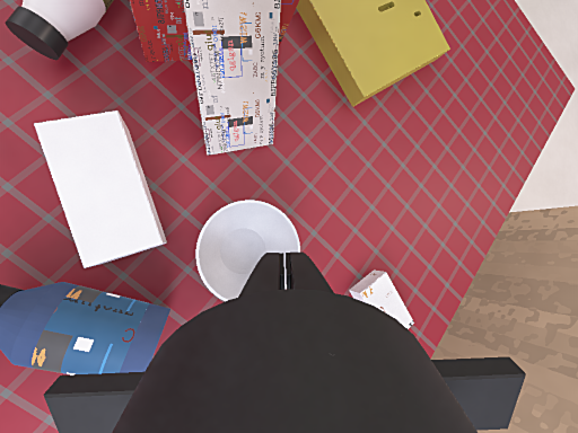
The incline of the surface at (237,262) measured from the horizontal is 0°.
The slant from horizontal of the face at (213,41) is 51°.
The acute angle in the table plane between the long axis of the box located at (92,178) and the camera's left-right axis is 71°.
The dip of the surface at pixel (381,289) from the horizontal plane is 0°.
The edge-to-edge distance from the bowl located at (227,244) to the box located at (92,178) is 23 mm.
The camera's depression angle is 70°.
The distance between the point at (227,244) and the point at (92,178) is 108 mm.
